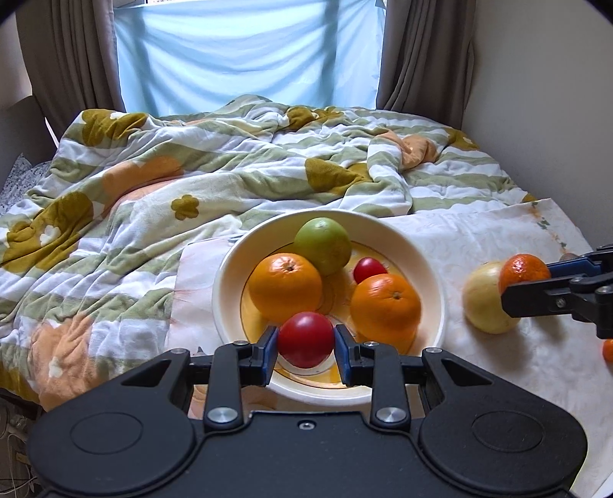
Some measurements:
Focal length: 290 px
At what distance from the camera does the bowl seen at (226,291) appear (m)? It's about 0.23m away.
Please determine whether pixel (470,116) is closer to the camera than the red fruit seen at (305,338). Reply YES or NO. NO
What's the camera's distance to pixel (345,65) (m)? The camera is 1.15m from pixel (345,65).
